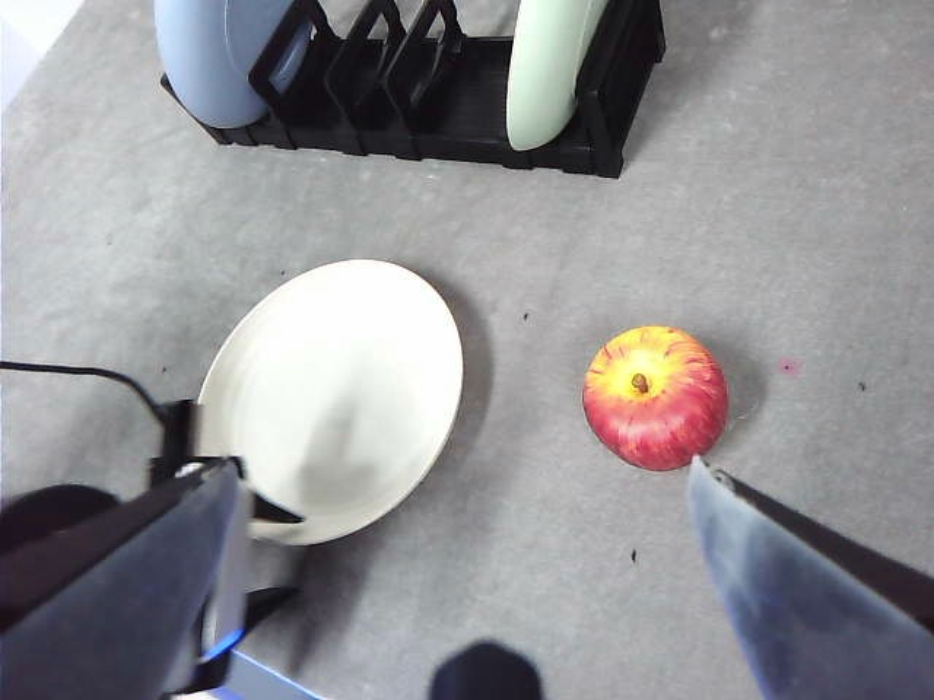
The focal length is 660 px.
Left of the end effector or right of it, where's the apple at (657, 401)? Reply in plain English.
=> Should be right.
how far is the cream round plate at (332, 387) off the gripper centerline, left or right? Round it. Reply in plain English.
=> Estimate: 10 cm to the left.
Determine the axial distance between the fingertips and the apple at (657, 401). Round it. Reply in plain English.
=> Around 17 cm forward.
